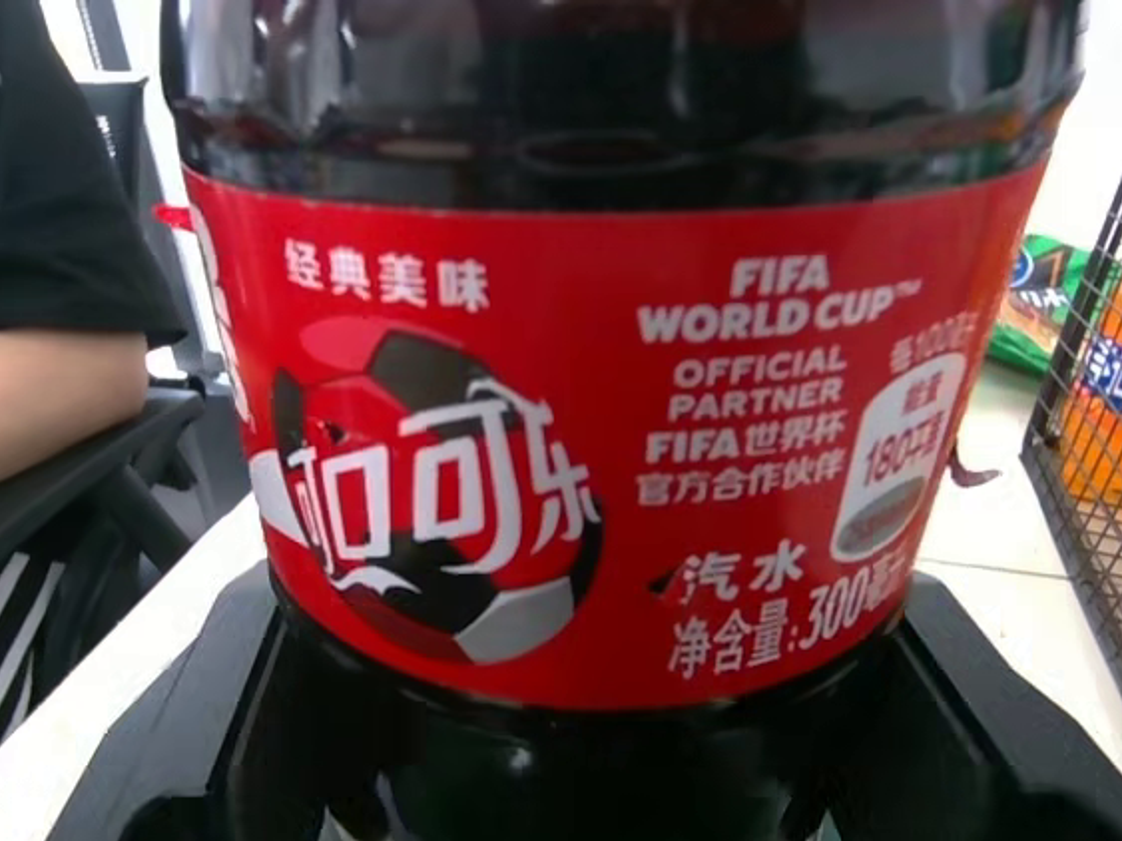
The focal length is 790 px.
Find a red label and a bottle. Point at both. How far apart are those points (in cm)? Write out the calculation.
Red label: at (660, 509), depth ≈ 5.3 cm
Bottle: at (606, 293), depth ≈ 5.0 cm
Offset across the image ≈ 1.4 cm
Depth offset = 5.3 - 5.0 = 0.3 cm
Total distance = sqrt(offset across the image^2 + depth offset^2) = sqrt(1.4^2 + 0.3^2) = 1.4 cm
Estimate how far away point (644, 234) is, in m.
0.048
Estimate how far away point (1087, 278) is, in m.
0.288
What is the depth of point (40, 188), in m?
0.456
